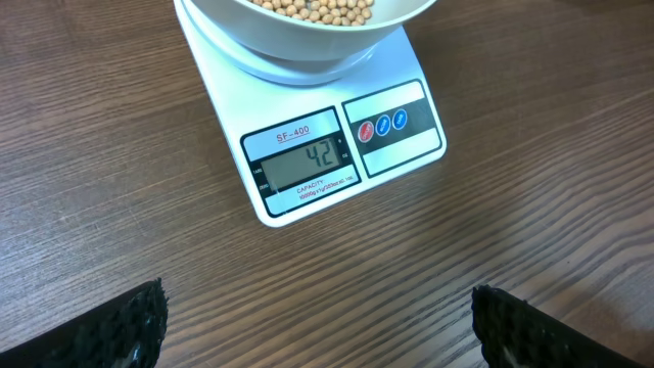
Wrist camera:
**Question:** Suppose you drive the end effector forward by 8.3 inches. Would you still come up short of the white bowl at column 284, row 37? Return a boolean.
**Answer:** False

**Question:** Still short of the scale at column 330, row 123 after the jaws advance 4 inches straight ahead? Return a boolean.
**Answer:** True

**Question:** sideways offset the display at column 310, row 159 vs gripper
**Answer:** 0.5 inches left.

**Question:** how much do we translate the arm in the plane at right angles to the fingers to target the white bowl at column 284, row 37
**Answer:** 0.8 inches left; 2.6 inches up.

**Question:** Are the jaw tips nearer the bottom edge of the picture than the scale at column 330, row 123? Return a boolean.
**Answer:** True.

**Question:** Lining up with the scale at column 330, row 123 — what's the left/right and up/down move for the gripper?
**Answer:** 0.1 inches right; 0.4 inches up.

